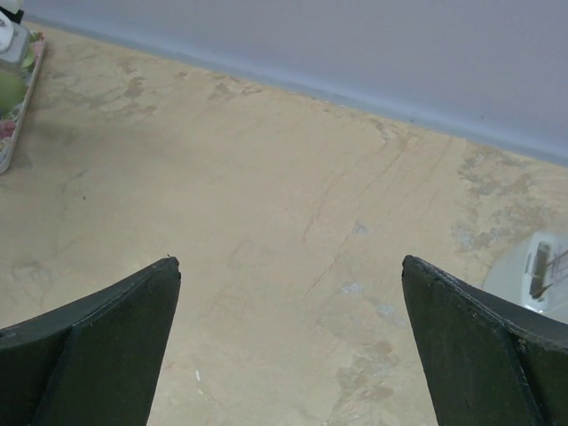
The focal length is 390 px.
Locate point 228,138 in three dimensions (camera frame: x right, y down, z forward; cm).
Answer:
(-7.0, -9.5, 49.2)

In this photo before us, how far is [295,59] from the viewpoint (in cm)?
54.5

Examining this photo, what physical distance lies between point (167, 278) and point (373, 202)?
0.331m

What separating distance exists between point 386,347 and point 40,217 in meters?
0.390

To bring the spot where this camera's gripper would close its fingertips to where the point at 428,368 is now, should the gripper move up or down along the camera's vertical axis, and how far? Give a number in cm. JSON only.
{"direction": "down", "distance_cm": 2.1}

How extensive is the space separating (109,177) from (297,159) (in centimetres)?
22.5

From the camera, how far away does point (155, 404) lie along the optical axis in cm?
32.0

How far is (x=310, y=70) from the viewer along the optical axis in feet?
1.797

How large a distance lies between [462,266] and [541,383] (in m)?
0.346

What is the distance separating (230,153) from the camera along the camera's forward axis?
47.7cm

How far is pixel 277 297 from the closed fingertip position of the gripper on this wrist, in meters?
0.229

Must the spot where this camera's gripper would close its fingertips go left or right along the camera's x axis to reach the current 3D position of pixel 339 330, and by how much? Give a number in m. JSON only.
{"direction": "right", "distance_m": 0.049}

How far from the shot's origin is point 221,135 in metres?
0.495

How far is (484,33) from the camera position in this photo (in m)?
0.412

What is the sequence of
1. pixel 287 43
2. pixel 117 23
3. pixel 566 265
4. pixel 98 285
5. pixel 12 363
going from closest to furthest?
1. pixel 12 363
2. pixel 566 265
3. pixel 98 285
4. pixel 287 43
5. pixel 117 23

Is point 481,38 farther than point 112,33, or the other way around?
point 112,33

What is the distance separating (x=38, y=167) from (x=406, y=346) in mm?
463

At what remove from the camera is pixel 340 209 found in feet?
1.399

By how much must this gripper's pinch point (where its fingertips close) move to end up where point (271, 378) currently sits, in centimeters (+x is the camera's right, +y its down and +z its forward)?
(-1.3, 11.4, 18.1)

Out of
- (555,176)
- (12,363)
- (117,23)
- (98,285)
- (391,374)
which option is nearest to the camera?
(12,363)

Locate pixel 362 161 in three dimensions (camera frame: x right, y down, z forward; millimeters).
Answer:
(95, -63, 466)

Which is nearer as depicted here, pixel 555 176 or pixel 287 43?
pixel 555 176

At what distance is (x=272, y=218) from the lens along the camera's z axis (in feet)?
1.383

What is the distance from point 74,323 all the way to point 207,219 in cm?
34.3

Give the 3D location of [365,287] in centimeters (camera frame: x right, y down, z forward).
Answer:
(7.9, 7.3, 37.3)

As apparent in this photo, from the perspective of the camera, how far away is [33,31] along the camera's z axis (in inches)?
24.09

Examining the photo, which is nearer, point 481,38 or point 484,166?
point 481,38
